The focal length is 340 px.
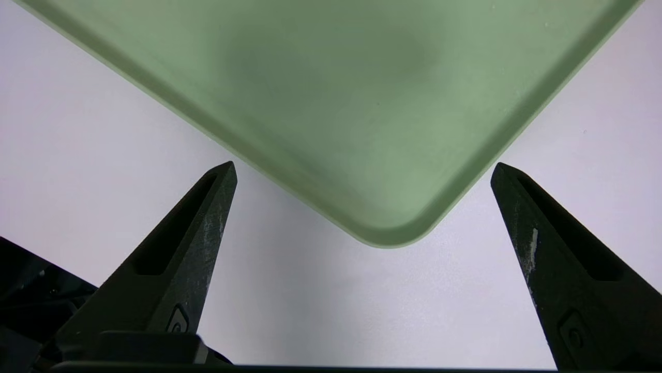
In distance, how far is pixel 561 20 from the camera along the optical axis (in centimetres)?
18.8

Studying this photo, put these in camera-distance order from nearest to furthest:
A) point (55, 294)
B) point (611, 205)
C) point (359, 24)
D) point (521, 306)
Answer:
point (359, 24) < point (611, 205) < point (521, 306) < point (55, 294)

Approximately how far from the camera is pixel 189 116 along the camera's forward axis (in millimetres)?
191

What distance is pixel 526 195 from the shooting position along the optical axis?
97 mm

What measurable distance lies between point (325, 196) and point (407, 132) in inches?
2.55

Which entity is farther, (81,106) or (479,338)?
(479,338)

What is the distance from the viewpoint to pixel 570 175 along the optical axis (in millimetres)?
220

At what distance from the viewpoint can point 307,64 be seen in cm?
19.1

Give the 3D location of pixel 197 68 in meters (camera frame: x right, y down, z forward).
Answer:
(-0.077, -0.068, 0.189)

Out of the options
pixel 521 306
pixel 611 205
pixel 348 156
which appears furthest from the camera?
pixel 521 306

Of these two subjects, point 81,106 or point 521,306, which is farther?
point 521,306

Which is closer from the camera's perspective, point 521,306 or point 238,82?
point 238,82

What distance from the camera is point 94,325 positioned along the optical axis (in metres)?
0.061

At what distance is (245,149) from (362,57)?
8.7cm

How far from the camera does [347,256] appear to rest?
0.764ft

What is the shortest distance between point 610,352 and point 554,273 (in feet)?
0.068

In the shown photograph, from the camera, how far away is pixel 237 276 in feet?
0.769

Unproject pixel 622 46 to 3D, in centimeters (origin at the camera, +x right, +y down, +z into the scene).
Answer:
(17.0, -8.4, 19.7)

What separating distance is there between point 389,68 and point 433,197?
8.6cm

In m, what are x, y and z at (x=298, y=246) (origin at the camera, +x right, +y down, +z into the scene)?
(-0.024, 0.039, 0.229)

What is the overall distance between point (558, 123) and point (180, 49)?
23.0 cm

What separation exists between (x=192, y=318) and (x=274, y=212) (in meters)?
0.138

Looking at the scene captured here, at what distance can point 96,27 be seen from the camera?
0.180m
